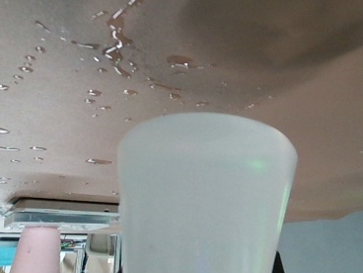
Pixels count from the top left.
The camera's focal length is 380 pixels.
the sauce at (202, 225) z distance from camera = 4.9 inches
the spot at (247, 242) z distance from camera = 4.9 inches
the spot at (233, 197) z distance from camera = 4.9 inches
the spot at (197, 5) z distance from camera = 5.2 inches
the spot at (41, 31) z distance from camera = 6.1 inches
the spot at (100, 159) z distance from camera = 14.4 inches
